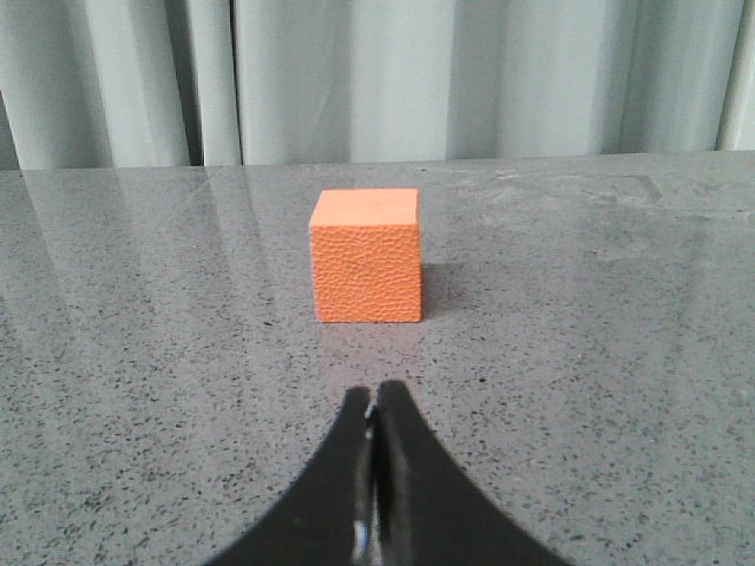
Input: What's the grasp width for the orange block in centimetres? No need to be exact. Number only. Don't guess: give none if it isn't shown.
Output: 6
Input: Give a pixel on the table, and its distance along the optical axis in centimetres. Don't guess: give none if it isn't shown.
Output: column 614, row 355, 30 cm
